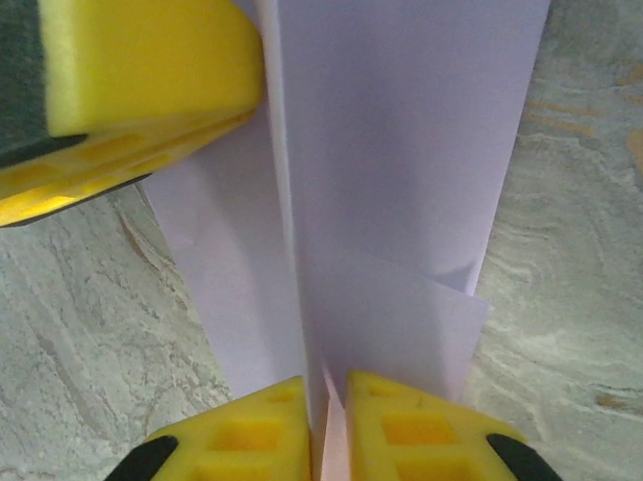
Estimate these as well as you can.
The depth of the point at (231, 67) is 0.070 m.
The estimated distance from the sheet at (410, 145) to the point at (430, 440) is 0.059 m.
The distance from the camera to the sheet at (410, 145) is 0.089 m.
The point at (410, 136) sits 0.089 m from the camera.
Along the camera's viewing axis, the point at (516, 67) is 0.082 m out.
